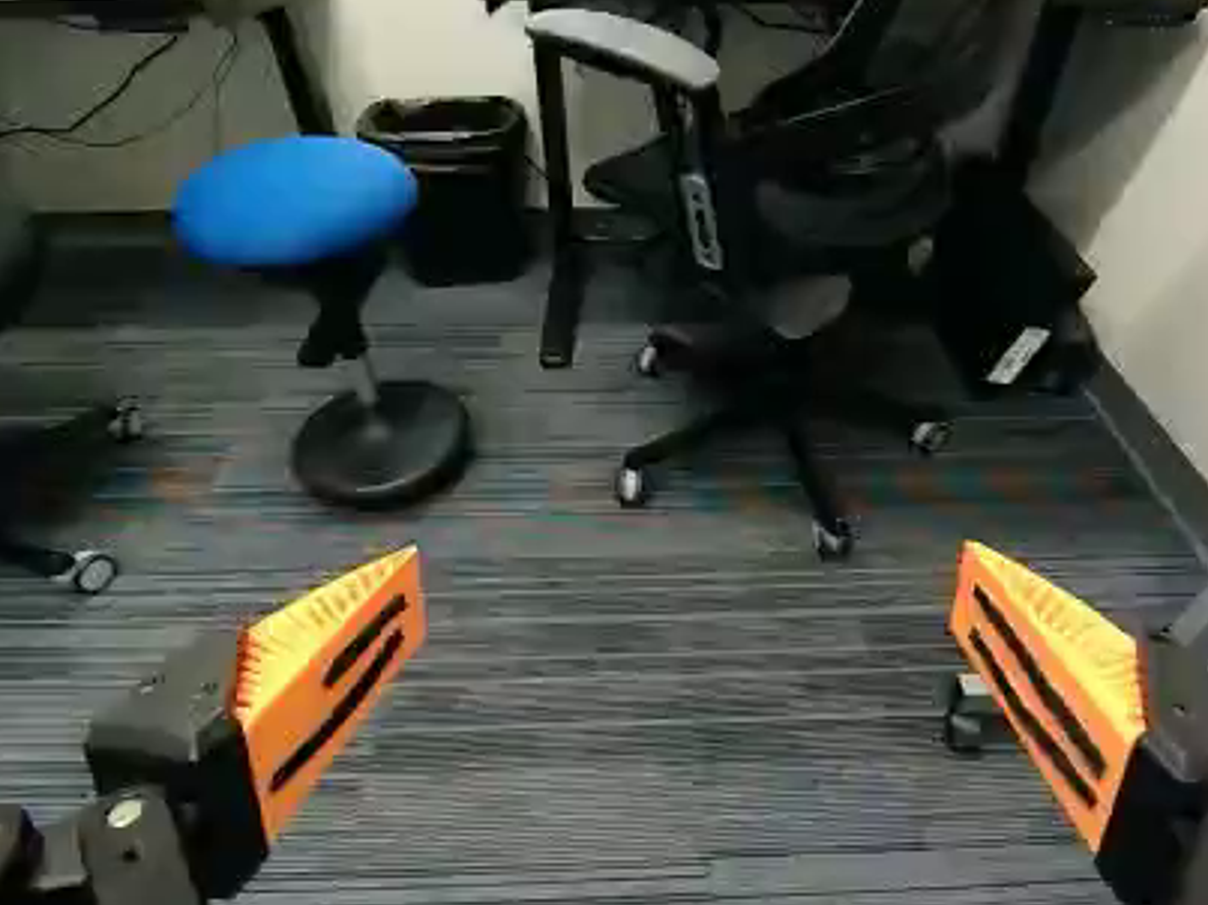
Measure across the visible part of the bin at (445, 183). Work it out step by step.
True size ≈ 47.1 cm
Edge pixels: (440, 96), (452, 285)
Apparent size = √((452 - 440)² + (285 - 96)²) = 189 px
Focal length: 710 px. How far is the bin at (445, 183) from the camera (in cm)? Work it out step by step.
Depth = focal length · true size / apparent size = 710 · 47.1 / 189 = 176.9 cm
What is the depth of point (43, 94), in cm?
177.8
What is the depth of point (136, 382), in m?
1.589
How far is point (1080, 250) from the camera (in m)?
1.606
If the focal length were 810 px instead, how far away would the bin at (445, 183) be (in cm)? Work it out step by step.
Depth = focal length · true size / apparent size = 810 · 47.1 / 189 = 201.9 cm
